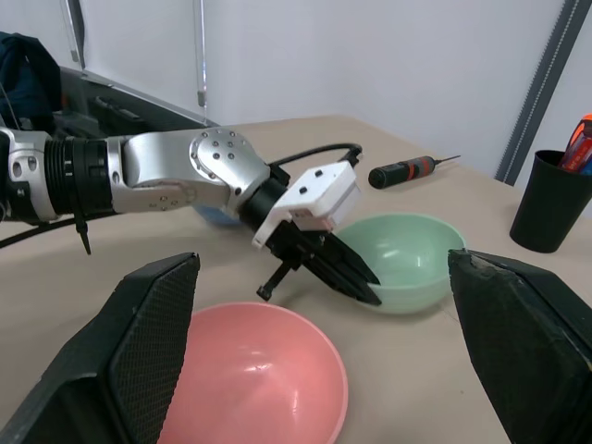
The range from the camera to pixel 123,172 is 27 centimeters.
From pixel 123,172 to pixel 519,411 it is 28 centimeters.
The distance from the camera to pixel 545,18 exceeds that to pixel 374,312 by 36 centimeters.
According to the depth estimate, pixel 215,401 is 26 centimeters from the camera.
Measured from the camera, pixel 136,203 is 28 centimeters away.
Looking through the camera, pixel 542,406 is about 6 centimeters away.
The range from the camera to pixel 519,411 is 7 centimeters.
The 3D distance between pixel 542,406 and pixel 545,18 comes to 90 centimeters.
